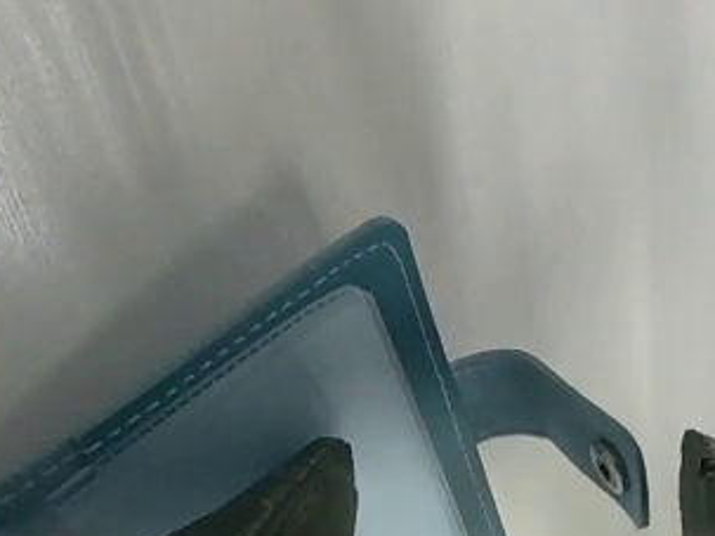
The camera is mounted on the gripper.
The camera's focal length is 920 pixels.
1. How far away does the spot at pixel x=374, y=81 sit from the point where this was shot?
About 17.5cm.
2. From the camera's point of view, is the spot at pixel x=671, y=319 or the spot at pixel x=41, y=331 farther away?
The spot at pixel x=671, y=319.
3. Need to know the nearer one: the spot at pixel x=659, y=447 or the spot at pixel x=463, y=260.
The spot at pixel x=463, y=260.
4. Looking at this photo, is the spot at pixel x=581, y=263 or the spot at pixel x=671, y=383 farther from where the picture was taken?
The spot at pixel x=671, y=383.
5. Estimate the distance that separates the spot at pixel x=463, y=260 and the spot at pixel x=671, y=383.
About 15.6cm.
